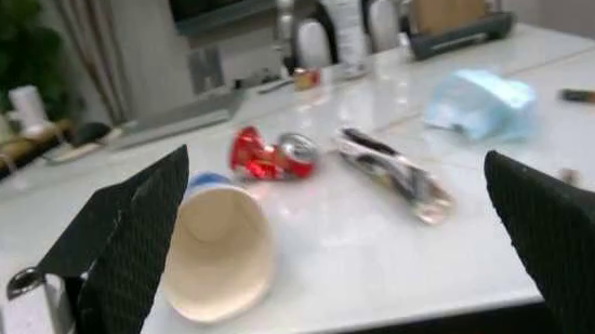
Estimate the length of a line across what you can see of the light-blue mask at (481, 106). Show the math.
Actual size ≈ 12.2 cm
Opposite edges: (434, 91), (534, 123)
Size in pixels = √((534 - 434)² + (123 - 91)²) = 105 px
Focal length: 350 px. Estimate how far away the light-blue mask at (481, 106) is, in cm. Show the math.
Distance from the camera = focal length × actual size / size in pixels = 350 × 12.2 / 105 = 40.7 cm
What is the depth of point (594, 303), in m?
0.077
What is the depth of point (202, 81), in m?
2.171
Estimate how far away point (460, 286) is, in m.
0.244
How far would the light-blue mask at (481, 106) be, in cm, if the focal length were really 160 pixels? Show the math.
Distance from the camera = focal length × actual size / size in pixels = 160 × 12.2 / 105 = 18.6 cm
